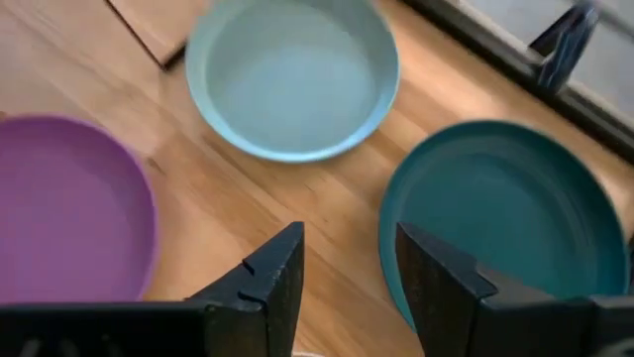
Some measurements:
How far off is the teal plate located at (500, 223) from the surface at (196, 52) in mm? 305 millimetres
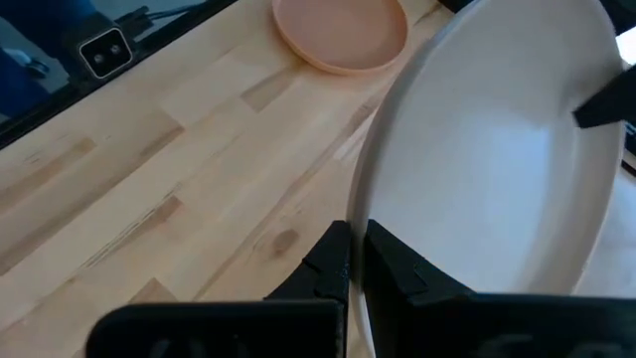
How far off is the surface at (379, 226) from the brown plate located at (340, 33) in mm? 399 millimetres
